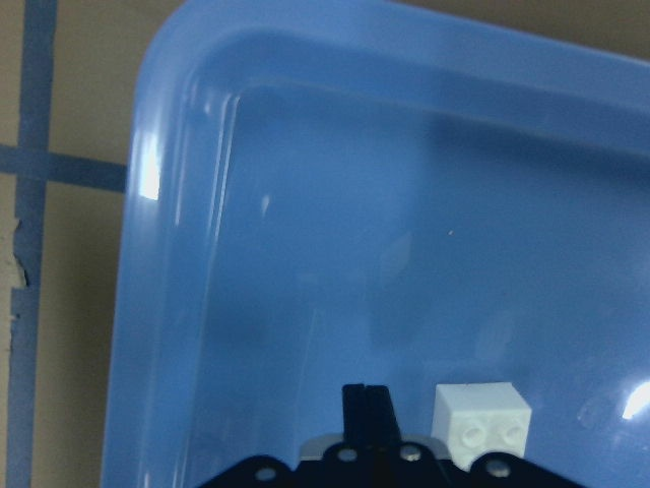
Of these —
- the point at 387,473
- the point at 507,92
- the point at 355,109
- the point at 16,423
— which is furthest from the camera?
the point at 16,423

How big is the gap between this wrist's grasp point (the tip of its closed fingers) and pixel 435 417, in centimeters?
5.2

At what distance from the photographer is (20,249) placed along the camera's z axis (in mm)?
170

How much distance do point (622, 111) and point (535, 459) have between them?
0.15 meters

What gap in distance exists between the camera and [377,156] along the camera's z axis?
171 mm

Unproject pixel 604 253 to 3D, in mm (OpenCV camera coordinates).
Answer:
(111, 3, 189)

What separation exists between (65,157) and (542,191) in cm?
17.4

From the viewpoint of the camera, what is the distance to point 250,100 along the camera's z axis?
16.1cm

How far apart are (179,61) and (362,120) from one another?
6.5 centimetres

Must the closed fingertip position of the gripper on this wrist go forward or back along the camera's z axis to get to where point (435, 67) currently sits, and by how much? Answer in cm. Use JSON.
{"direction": "back", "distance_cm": 2.3}

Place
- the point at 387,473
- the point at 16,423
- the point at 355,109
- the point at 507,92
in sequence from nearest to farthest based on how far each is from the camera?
1. the point at 387,473
2. the point at 507,92
3. the point at 355,109
4. the point at 16,423

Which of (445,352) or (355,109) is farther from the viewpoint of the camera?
(445,352)

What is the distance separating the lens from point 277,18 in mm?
129

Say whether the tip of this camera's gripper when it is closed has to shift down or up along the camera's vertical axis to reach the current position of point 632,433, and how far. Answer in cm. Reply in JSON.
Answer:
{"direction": "down", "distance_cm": 2.8}

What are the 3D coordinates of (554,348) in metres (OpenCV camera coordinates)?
(0.095, 0.043, 0.198)

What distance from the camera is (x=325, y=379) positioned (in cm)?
19.2

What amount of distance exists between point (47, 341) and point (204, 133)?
103mm

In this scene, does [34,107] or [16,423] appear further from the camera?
[16,423]

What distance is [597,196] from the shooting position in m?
0.18

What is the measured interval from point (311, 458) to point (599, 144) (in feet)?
0.49

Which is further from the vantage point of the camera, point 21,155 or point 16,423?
point 16,423

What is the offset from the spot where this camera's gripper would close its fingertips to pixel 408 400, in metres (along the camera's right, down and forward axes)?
(0.022, 0.007, 0.038)

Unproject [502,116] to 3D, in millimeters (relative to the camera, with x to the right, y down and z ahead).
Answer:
(61, -45, 165)

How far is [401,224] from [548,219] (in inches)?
2.29

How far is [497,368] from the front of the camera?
198 mm

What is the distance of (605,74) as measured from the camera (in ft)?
0.46

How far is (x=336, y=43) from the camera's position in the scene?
0.13 meters
